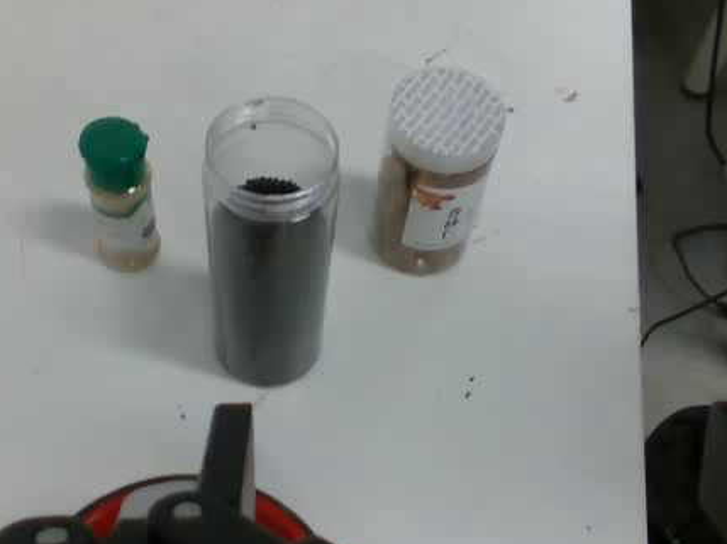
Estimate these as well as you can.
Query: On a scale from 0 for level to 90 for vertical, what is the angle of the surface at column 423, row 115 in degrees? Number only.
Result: 2
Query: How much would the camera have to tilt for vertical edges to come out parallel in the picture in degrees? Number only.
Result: 56
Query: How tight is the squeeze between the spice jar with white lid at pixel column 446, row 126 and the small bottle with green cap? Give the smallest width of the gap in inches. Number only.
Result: 5.1
